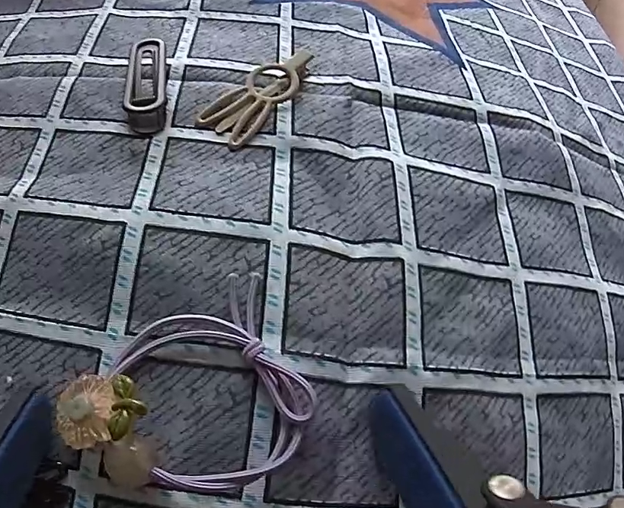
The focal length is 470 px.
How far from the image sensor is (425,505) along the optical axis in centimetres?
8.2

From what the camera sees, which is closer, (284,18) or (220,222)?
(220,222)

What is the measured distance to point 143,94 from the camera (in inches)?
6.26

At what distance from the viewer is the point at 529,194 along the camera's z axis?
0.573ft

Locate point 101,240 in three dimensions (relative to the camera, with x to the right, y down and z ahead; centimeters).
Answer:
(-6.2, -0.4, 12.9)

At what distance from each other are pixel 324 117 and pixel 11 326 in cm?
12.7

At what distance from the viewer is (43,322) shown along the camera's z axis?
0.12 metres

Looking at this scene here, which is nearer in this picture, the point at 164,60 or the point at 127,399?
the point at 127,399

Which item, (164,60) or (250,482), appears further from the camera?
(164,60)

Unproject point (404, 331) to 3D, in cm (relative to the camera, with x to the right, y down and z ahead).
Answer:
(2.8, 2.2, 13.5)

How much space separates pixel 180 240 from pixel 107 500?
7.6cm

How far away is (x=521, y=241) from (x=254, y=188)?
0.324 ft

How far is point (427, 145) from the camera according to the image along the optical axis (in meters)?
0.18

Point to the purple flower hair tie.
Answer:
(191,403)

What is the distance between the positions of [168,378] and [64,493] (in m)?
0.04

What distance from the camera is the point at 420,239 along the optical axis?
5.96 inches

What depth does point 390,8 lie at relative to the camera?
0.22 metres

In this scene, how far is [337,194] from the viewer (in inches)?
6.13
